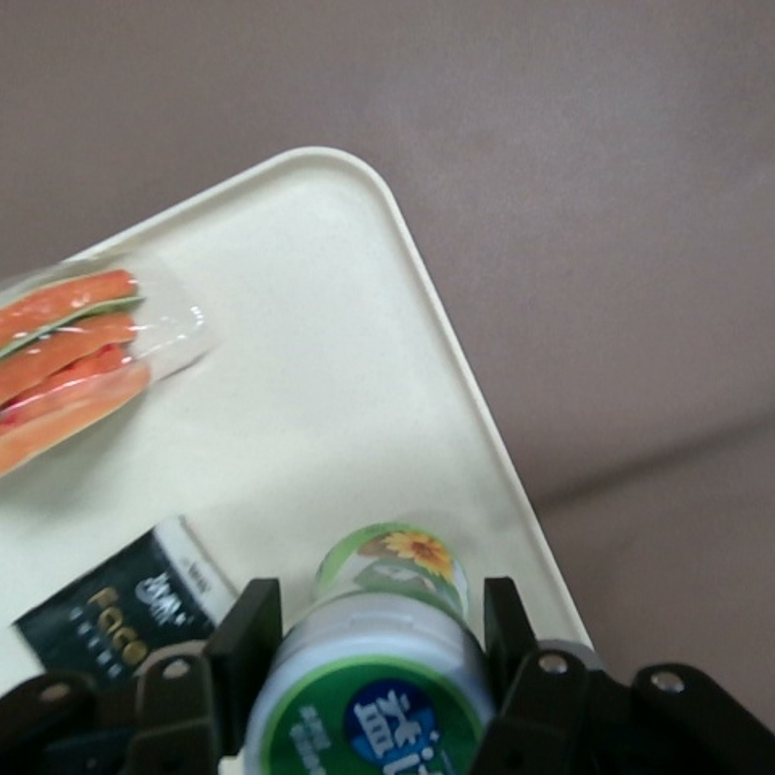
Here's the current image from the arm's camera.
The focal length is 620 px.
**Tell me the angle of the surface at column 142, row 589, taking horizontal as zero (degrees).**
8

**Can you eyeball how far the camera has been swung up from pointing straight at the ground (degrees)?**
8

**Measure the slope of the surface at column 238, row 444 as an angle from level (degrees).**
0

